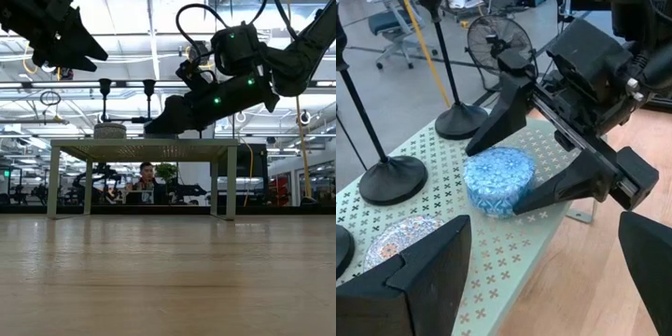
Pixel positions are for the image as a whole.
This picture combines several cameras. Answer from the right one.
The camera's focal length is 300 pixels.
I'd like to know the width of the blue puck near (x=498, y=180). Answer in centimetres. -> About 5.7cm
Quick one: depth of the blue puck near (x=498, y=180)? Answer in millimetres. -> About 245mm
